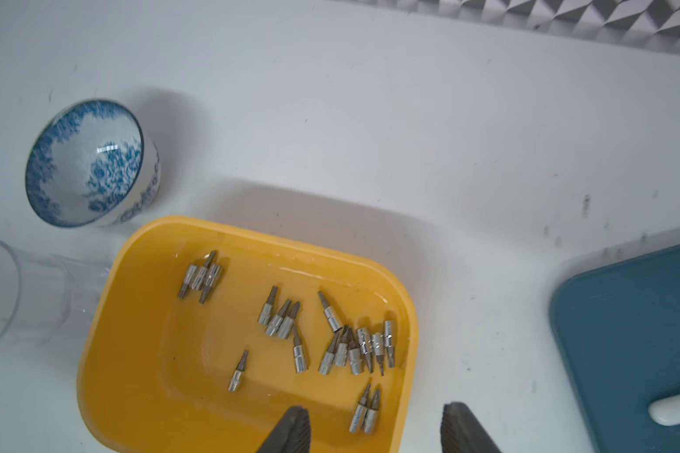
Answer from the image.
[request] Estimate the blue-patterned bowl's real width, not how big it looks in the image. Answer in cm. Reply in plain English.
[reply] The blue-patterned bowl measures 12.4 cm across.
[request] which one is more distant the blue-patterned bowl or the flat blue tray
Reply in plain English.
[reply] Ranking the blue-patterned bowl and the flat blue tray by depth, the farther comes out as the blue-patterned bowl.
